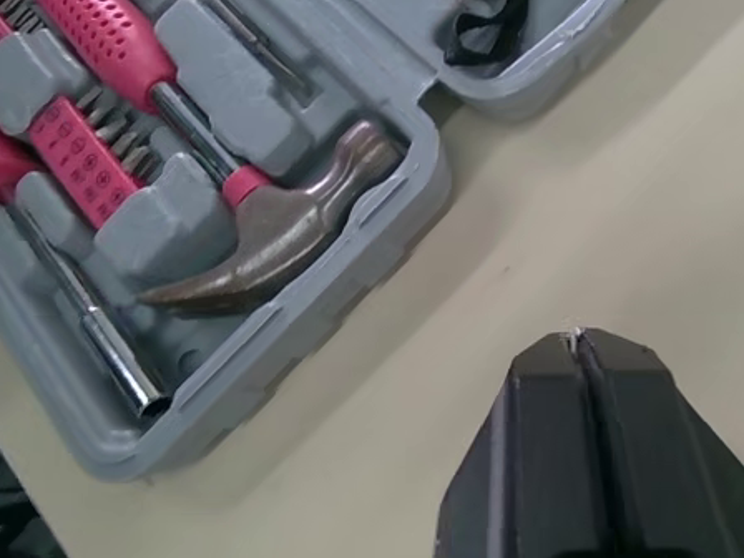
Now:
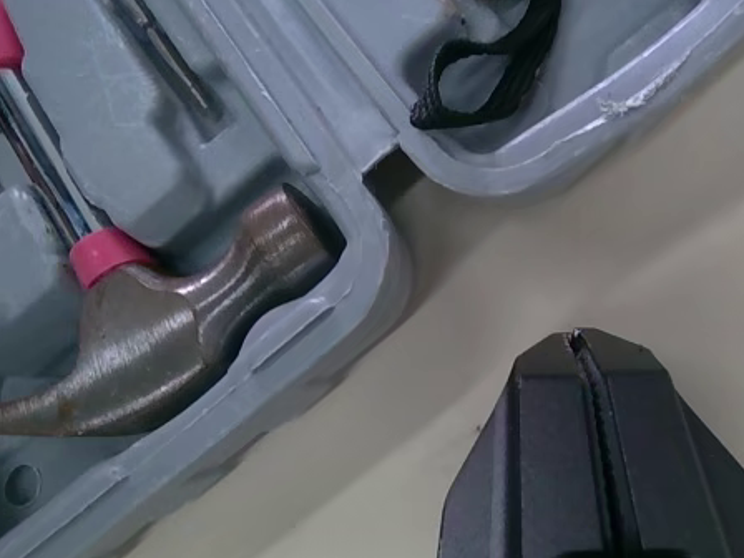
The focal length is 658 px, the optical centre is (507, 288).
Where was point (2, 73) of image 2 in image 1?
[161, 86]
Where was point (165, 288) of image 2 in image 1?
[295, 192]
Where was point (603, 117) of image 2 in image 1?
[562, 40]
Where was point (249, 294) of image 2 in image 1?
[352, 186]
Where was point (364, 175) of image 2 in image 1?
[418, 101]
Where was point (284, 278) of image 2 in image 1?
[373, 172]
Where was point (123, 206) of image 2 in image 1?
[258, 149]
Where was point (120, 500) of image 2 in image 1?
[279, 322]
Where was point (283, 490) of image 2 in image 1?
[379, 327]
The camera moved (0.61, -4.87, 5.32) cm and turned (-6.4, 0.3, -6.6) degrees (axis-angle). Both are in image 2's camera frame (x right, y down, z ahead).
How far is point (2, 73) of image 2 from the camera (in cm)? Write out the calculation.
Match in image 1: (161, 86)
Lens distortion: small
With the camera's turn undone = (161, 86) rotated by (6.4, -0.3, 6.6) degrees = (172, -40)
Shift in x = 172 - 2 = 170 px
Pixels from centre = 172 - 507 = -335 px
Depth = (focal length * move right - pixels from centre * move ahead) / shift = (658 * 0.61 - (-335) * 5.32) / 170 = (401.38 - (-1782.2)) / 170 = 2183.58 / 170 = 12.8 cm
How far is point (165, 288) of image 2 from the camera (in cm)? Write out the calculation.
Match in image 1: (295, 192)
Lens distortion: small
With the camera's turn undone = (295, 192) rotated by (6.4, -0.3, 6.6) degrees = (303, 90)
Shift in y = 90 - 288 = -198 px
Pixels from centre = 90 - 288 = -198 px
Depth = (focal length * move down - pixels from centre * move ahead) / shift = (658 * (-4.87) - (-198) * 5.32) / (-198) = (-3204.46 - (-1053.36)) / (-198) = -2151.1 / (-198) = 10.9 cm
